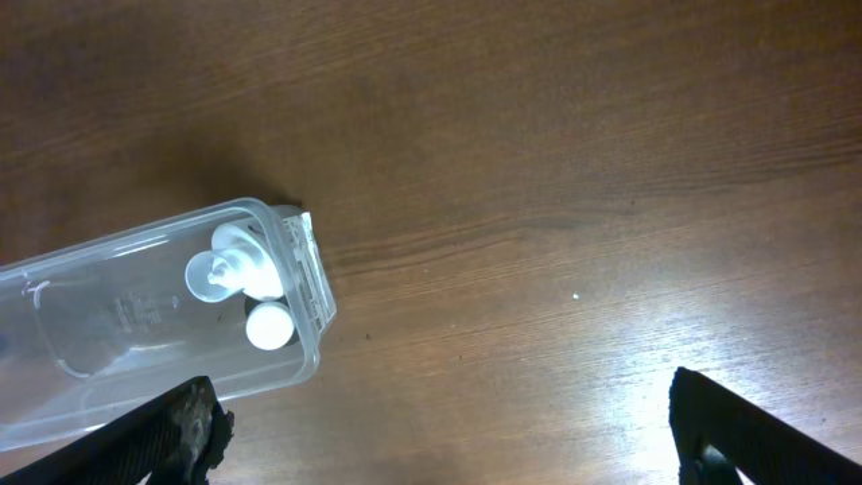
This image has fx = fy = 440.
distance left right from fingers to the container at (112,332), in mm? 306 millimetres left
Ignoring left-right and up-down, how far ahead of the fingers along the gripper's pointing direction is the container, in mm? around 270 millimetres
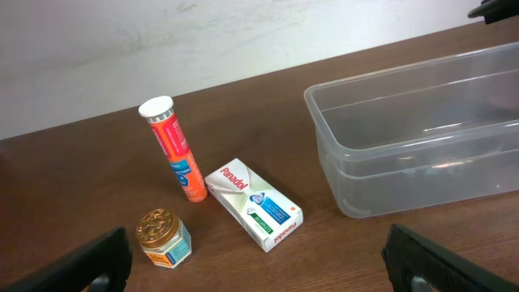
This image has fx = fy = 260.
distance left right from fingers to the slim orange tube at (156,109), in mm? 101 millimetres left
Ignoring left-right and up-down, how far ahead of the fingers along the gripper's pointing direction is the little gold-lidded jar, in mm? around 111 millimetres
